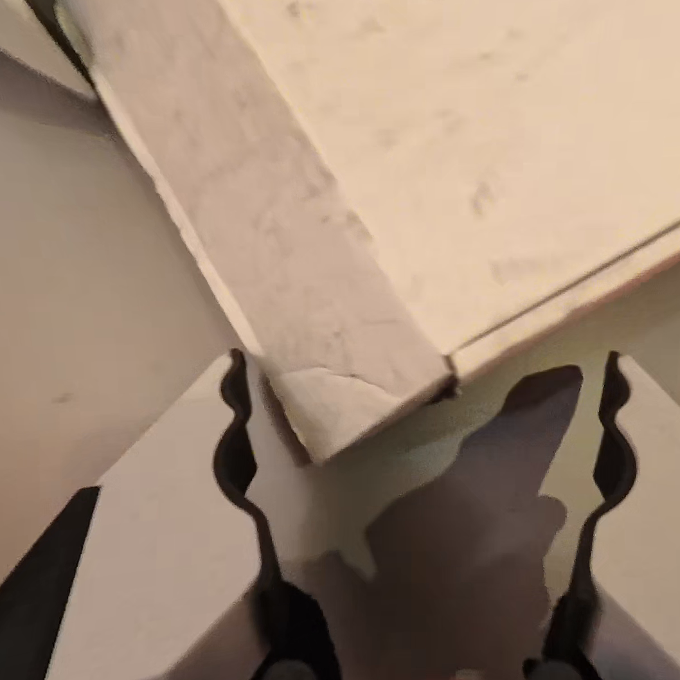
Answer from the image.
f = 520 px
[INFO] real distance the surface at [83, 261] to the surface at [126, 666]: 14.4 cm
[INFO] the surface at [360, 249] distance from lens: 11.0 cm
[INFO] the surface at [50, 614] distance from the surface at [548, 216]: 10.8 cm
[INFO] the surface at [50, 614] vs the surface at [414, 227] nearer: The surface at [50, 614]
[INFO] distance camera to the surface at [83, 261]: 18.2 cm
[INFO] the surface at [407, 375] range from camera: 10.8 cm
